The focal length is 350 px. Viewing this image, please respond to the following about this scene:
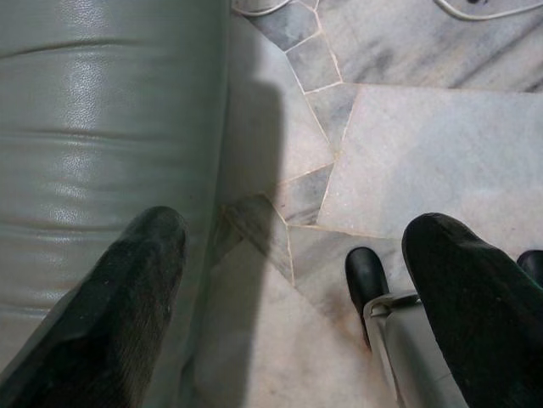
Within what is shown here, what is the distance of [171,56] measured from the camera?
0.310m

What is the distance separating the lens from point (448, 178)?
63.9 cm

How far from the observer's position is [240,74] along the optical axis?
2.324 feet

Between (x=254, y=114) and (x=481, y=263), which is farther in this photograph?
(x=254, y=114)

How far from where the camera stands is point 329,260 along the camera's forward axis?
668 millimetres

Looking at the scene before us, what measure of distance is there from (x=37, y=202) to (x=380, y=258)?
1.807ft

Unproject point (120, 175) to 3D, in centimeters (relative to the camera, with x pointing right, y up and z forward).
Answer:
(-12.8, 2.4, 29.0)

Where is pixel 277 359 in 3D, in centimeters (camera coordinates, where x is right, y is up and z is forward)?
(0.6, -30.6, 68.4)

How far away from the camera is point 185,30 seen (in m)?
0.321

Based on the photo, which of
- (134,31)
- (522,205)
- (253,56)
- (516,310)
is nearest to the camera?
(516,310)

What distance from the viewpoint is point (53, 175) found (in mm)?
276

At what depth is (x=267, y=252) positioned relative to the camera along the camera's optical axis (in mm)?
691

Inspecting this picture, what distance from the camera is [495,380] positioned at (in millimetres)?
66

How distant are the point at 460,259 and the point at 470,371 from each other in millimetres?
23

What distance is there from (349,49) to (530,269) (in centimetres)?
51.8

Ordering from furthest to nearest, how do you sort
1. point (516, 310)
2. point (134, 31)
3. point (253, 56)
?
point (253, 56)
point (134, 31)
point (516, 310)

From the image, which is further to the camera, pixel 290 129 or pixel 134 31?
pixel 290 129

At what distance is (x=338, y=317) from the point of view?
0.663 metres

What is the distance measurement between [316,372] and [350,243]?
0.849ft

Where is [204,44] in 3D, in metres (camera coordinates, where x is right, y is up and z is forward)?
(-0.069, 0.160, 0.347)

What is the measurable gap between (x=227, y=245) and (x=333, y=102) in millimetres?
352

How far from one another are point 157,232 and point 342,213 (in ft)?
1.975
